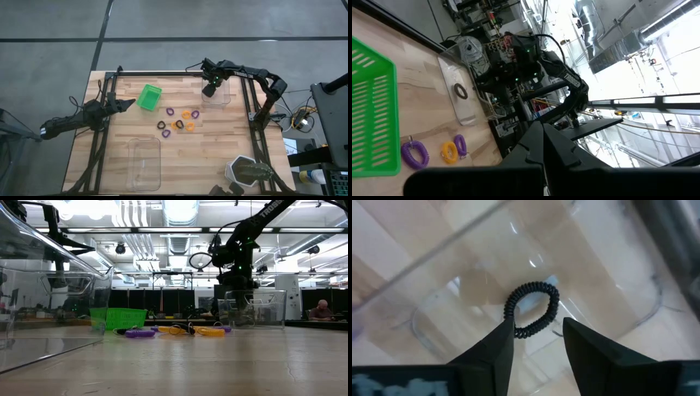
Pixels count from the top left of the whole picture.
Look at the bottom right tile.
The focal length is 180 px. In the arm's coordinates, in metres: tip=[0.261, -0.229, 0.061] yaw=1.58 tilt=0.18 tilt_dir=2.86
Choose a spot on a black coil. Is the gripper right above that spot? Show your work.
Black coil: pixel (531, 309)
Where the gripper would land: (532, 302)
Offset right in the picture ≈ 0.000 m
Offset up in the picture ≈ -0.008 m
Picture right, in the arm's axes = (cos(yaw), sin(yaw)) = (cos(1.58), sin(1.58)) = (-0.009, 1.000)
Picture up, in the arm's axes = (-sin(yaw), cos(yaw)) = (-1.000, -0.009)
Move = offset right × picture right + offset up × picture up = 0.000 × (-0.009, 1.000) + (-0.008) × (-1.000, -0.009) = (0.008, 0.000) m
Target = tip + move = (0.261, -0.229) + (0.008, 0.000) = (0.269, -0.229) m
Length of the move = √(0.008² + 0.000²) = 0.008 m
Lined up (within 0.02 m)? 0.008 < 0.02, so yes
